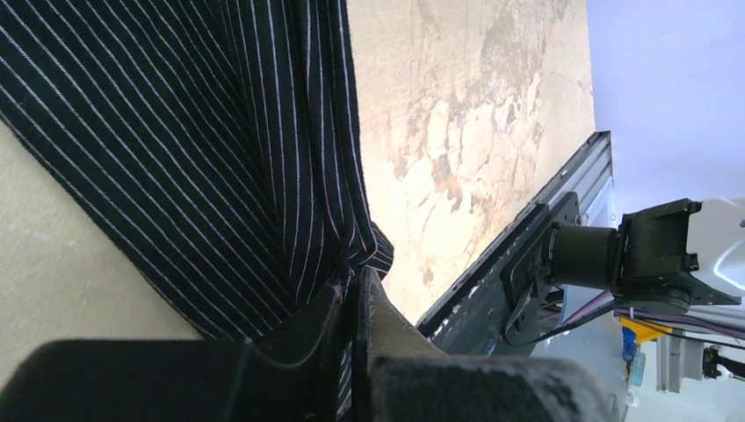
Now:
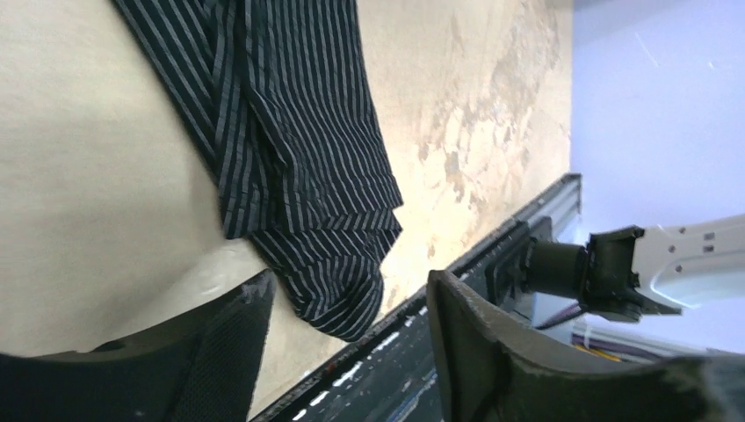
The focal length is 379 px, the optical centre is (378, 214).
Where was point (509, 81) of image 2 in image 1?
[505, 50]
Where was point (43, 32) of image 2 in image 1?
out of view
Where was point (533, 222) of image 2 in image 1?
[555, 203]
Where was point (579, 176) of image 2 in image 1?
[608, 133]
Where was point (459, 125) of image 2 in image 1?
[444, 122]
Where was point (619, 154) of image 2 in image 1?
[653, 103]
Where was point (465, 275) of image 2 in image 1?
[474, 288]
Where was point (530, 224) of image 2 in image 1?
[551, 206]
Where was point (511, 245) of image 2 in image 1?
[530, 238]
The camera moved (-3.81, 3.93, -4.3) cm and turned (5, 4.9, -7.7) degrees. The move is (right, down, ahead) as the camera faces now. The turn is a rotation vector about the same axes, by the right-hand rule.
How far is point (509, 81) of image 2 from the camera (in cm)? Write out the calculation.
In image 1: (505, 50)
Lens distortion: small
Without the rotation = (505, 50) rotated by (-5, -4.9, 7.7) degrees = (484, 107)
Disparity in y = 107 - 81 = 26 px
Pixels from centre = 107 - 214 = -107 px
Depth = (focal length · move down - pixels from centre · move ahead) / disparity = (379 · 3.93 - (-107) · (-4.3)) / 26 = (1489.47 - 460.1) / 26 = 1029.37 / 26 = 39.6 cm
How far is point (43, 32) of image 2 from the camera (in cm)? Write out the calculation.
In image 1: out of view, so can't triangulate
Depth ≈ 11.6 cm
